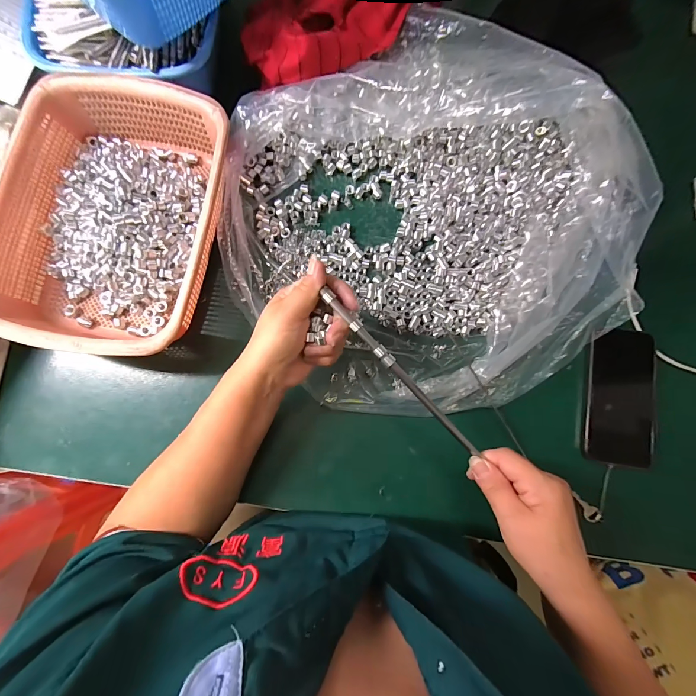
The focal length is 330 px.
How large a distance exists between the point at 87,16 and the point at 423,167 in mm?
402

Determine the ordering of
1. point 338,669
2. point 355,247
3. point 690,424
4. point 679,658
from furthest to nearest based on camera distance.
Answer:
point 679,658, point 690,424, point 355,247, point 338,669

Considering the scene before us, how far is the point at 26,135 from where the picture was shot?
33.9cm

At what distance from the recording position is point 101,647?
149mm

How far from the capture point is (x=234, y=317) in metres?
0.396

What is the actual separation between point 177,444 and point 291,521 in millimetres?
132

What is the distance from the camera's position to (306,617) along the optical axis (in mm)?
161

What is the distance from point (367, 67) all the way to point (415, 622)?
0.552 m

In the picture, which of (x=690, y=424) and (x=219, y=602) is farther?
(x=690, y=424)

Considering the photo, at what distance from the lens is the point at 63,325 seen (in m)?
0.349

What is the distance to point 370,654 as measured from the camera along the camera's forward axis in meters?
0.175

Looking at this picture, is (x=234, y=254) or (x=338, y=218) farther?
(x=338, y=218)

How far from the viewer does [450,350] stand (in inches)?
15.44

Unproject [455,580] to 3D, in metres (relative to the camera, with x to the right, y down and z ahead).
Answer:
(0.074, 0.162, 0.227)

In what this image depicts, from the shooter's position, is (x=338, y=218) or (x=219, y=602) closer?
(x=219, y=602)

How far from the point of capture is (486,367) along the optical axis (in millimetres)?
382

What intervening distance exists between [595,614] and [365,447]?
0.225 metres

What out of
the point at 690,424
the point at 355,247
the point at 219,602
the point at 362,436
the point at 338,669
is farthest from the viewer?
the point at 690,424

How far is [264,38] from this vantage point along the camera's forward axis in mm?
379

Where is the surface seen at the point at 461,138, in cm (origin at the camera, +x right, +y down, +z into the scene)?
(14.4, -26.4, 42.3)

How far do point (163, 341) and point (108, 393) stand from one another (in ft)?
0.415

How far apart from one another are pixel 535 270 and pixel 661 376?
0.270 m

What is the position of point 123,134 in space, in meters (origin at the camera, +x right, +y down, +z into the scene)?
(-0.274, -0.260, 0.398)
